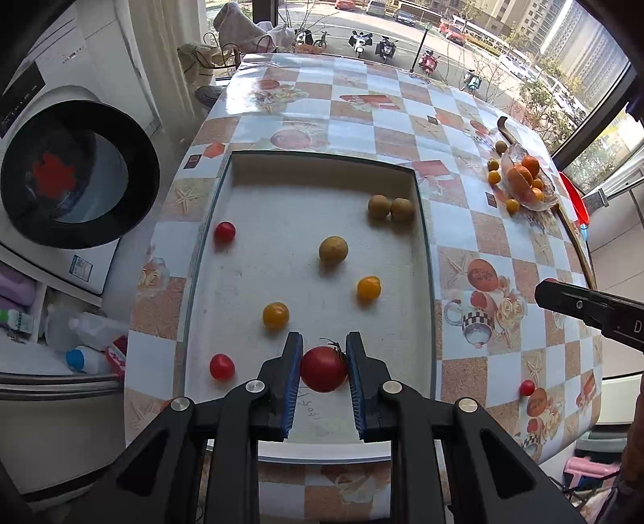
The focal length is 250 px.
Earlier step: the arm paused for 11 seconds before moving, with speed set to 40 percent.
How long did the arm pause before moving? The arm paused for 11 seconds.
Is it the point at [426, 107] or the white-floored tray seen at [322, 161] that's farther from the camera? Answer in a sentence. I'd go with the point at [426, 107].
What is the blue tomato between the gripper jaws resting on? The tomato between the jaws is red, not blue, and it is at the white tray.
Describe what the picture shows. A black two-jaw gripper reaches toward a red tomato in a white tray with other small round produce, on a table with a patterned cloth near a window overlooking a street.
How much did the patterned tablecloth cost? Can't tell from the photo.
What's the distance between the point at [426, 107] and the white-floored tray seen at [322, 161]? Round it. Tell me briefly. About 12 in, straight-line.
Can you measure the point at [218, 404] to the point at [246, 271]? Round it. Answer in a sentence. That's roughly 7 in.
Tell me the distance from the camera to the point at [308, 171]. Round it. Answer in a sentence. It's 10 in away.
